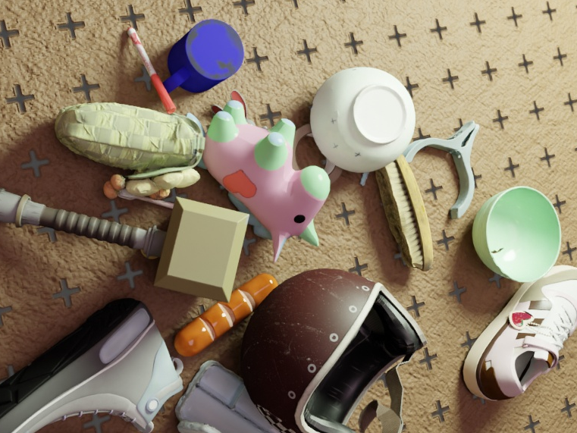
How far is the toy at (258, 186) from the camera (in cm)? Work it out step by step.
Opposite edges: (218, 110), (318, 244)
Actual size across the line of sight ≈ 22.4 cm
Size in pixels = √((318 − 218)² + (244 − 110)²) = 167 px
Focal length ≈ 700 px
Distance = focal length × actual size ÷ size in pixels = 700 × 22.4 ÷ 167 = 93.9 cm
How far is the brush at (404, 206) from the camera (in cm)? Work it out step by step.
Opposite edges: (391, 162), (423, 270)
Actual size across the line of sight ≈ 16.9 cm
Size in pixels = √((423 − 391)² + (270 − 162)²) = 113 px
Distance = focal length × actual size ÷ size in pixels = 700 × 16.9 ÷ 113 = 104.7 cm
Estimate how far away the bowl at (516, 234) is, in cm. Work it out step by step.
Opposite edges: (518, 186), (518, 282)
Actual size across the line of sight ≈ 15.3 cm
Size in pixels = 282 − 186 = 96 px
Distance = focal length × actual size ÷ size in pixels = 700 × 15.3 ÷ 96 = 111.6 cm
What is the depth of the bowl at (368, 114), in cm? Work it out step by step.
Opposite edges: (309, 121), (416, 122)
Actual size across the line of sight ≈ 14.9 cm
Size in pixels = √((416 − 309)² + (122 − 121)²) = 107 px
Distance = focal length × actual size ÷ size in pixels = 700 × 14.9 ÷ 107 = 97.5 cm
